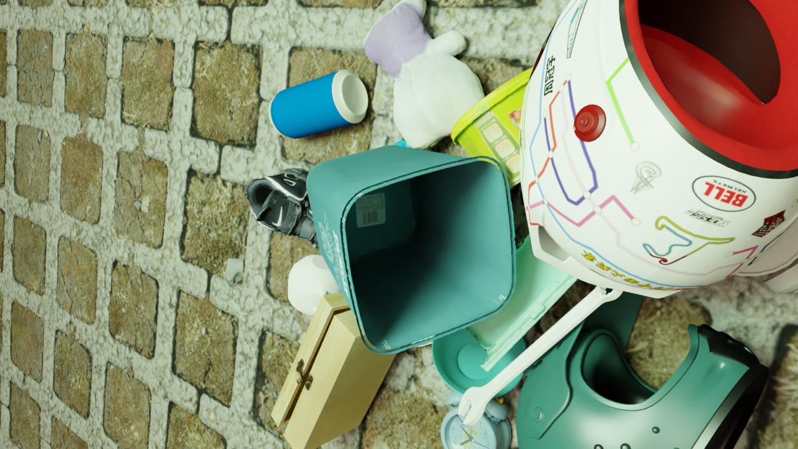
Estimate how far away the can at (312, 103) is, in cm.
87.3
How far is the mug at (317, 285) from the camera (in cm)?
87.7
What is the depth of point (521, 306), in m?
0.643
